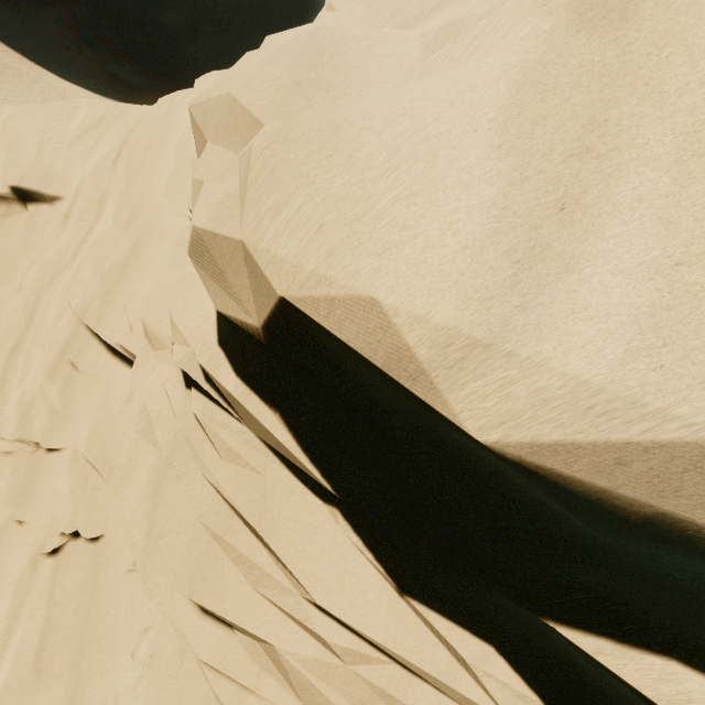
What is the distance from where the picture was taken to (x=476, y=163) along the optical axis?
5.52ft

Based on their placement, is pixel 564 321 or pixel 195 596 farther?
pixel 195 596

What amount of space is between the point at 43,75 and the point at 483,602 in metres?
39.0

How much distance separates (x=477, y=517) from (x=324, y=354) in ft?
5.09

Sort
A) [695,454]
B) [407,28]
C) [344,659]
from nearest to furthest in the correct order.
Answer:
[695,454], [407,28], [344,659]

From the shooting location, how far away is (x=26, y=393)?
8359 millimetres

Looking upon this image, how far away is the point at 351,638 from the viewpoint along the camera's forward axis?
378 centimetres

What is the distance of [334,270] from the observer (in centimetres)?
191

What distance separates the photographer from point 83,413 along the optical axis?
24.9 feet

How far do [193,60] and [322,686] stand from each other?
4359cm

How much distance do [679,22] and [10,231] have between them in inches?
593

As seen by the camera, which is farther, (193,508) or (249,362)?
(193,508)

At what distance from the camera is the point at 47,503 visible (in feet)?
24.2

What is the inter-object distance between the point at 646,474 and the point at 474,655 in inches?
125

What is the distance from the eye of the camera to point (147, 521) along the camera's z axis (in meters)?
4.55

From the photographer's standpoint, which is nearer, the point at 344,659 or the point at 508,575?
the point at 508,575

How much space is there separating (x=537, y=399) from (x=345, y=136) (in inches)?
74.2

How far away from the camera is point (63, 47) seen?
29.0 meters

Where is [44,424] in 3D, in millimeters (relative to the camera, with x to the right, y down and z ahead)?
(-7110, 1666, 8141)

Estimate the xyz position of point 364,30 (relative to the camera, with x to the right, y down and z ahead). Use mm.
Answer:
(96, -2685, 2938)

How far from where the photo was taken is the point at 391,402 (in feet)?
8.02

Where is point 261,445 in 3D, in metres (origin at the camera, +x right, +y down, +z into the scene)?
(-1.08, 1.11, 4.19)

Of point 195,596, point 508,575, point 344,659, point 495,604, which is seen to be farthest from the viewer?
point 195,596
